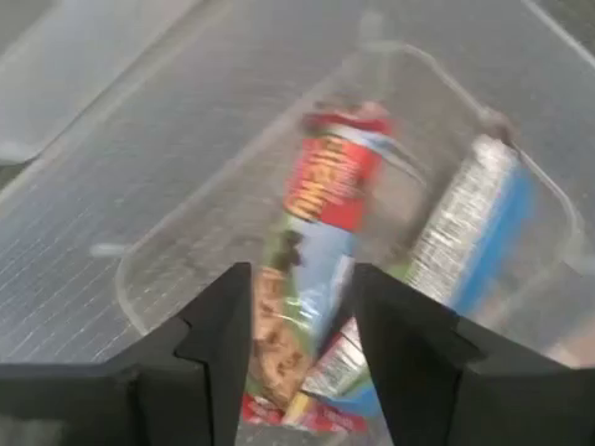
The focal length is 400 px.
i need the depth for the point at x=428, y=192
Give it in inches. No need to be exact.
7 inches
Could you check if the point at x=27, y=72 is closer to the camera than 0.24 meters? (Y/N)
Y
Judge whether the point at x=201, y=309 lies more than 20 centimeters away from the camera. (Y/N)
N
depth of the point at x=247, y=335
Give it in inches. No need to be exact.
4 inches
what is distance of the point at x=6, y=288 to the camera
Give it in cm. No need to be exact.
18 centimeters
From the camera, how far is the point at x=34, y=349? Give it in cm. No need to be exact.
18 centimeters
